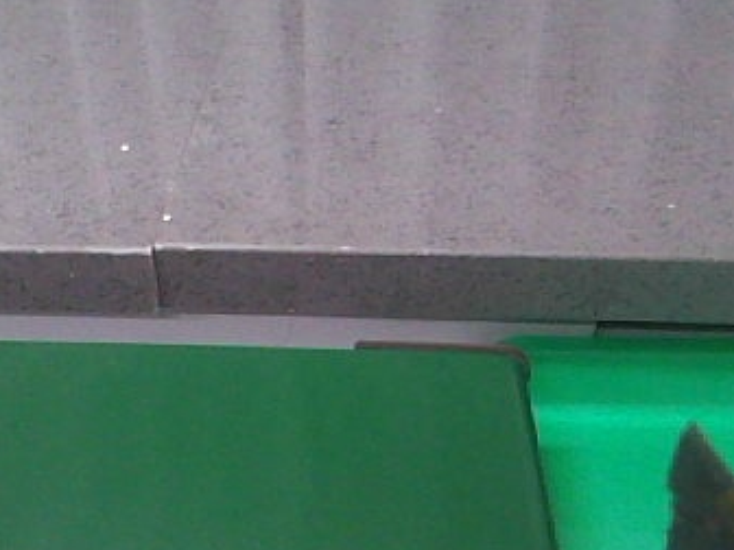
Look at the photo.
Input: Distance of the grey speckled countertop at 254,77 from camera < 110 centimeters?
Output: Yes.
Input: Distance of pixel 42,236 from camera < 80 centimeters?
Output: Yes.
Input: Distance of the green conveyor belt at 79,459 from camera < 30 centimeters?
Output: No.
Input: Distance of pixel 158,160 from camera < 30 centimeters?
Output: No.
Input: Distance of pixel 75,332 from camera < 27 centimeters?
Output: No.
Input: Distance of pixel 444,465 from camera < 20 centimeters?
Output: No.
